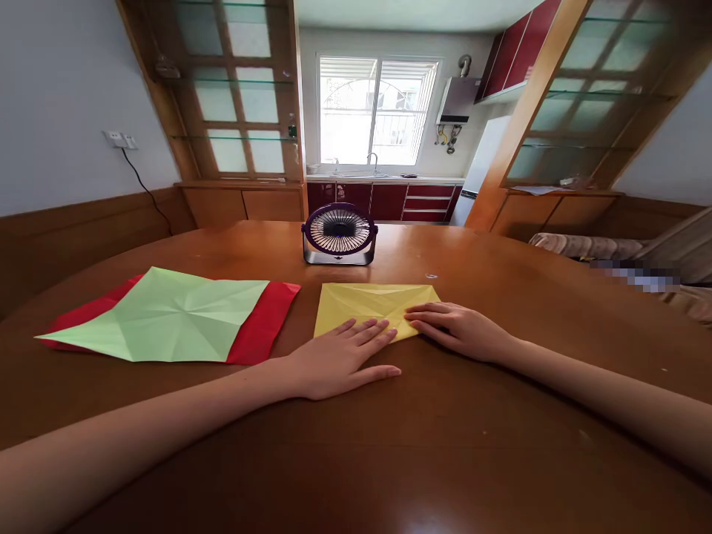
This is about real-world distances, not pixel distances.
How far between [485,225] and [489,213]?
127mm

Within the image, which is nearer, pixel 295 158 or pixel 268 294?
pixel 268 294

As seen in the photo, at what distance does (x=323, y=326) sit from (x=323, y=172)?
3.378 metres

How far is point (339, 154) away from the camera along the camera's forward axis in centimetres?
322.7

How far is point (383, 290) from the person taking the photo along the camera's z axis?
0.442m

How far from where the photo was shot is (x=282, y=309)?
0.360m

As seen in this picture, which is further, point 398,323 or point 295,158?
point 295,158

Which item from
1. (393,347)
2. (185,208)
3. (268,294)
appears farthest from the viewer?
(185,208)

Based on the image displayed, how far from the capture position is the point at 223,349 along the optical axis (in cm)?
28.1

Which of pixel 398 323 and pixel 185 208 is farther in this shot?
pixel 185 208

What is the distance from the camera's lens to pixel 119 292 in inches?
14.44

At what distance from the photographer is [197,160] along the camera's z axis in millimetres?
1663

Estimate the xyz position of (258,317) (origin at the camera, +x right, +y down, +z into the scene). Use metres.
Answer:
(-0.145, 0.100, 0.338)

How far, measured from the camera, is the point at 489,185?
1928mm

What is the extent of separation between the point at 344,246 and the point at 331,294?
0.168 m

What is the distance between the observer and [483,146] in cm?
246.7

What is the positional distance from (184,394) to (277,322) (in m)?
0.151

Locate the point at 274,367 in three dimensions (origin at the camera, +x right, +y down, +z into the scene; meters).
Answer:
(-0.080, 0.131, 0.225)

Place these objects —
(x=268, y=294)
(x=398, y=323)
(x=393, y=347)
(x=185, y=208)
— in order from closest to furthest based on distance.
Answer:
(x=393, y=347)
(x=398, y=323)
(x=268, y=294)
(x=185, y=208)

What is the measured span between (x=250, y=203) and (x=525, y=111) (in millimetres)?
2027

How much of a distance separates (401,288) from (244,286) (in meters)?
0.290

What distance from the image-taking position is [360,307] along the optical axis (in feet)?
1.275

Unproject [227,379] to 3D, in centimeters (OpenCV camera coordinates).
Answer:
(-11.7, 13.8, 20.7)
